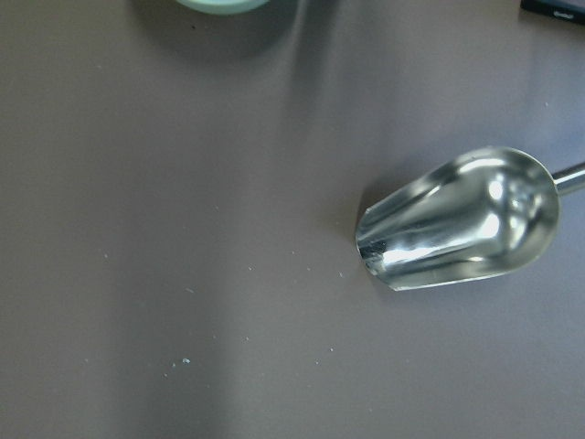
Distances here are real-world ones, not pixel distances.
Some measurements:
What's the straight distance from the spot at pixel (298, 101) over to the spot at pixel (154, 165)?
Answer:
12.8 cm
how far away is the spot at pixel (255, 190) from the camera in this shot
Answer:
34.6 cm
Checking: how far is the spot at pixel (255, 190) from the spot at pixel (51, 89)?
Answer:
18.0 cm
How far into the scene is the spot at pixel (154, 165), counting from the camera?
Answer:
34.1 cm
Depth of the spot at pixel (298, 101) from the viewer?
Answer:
34.6 cm
